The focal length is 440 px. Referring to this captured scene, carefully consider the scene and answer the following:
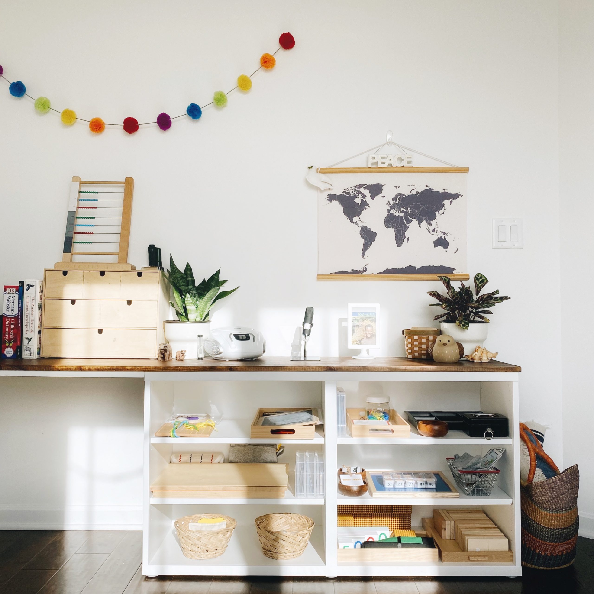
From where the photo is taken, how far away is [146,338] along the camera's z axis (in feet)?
6.70

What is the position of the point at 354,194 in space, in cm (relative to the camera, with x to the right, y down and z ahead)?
(30, -53, 229)

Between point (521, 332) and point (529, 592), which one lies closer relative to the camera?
point (529, 592)

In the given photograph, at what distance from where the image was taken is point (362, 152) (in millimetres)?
2311

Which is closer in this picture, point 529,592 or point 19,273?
point 529,592

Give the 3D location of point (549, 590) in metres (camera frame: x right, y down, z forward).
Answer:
(1.00, 1.16, 1.74)

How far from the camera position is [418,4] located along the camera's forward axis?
7.62 feet

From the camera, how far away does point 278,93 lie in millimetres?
2332

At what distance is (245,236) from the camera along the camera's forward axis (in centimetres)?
230

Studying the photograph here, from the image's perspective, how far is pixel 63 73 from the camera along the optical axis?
2.37 metres

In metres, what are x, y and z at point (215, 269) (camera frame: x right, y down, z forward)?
(-0.42, -0.14, 2.29)

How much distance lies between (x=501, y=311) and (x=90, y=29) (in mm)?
2634

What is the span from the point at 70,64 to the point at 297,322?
1844mm

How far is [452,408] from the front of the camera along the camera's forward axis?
2.25 metres

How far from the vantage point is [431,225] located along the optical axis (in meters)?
2.28

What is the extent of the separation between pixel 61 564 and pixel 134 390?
79 cm

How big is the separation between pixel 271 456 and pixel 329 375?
0.53m

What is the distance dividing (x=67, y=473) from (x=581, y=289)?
2776 millimetres

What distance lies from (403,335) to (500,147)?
3.64 ft

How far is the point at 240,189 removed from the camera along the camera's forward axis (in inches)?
91.3
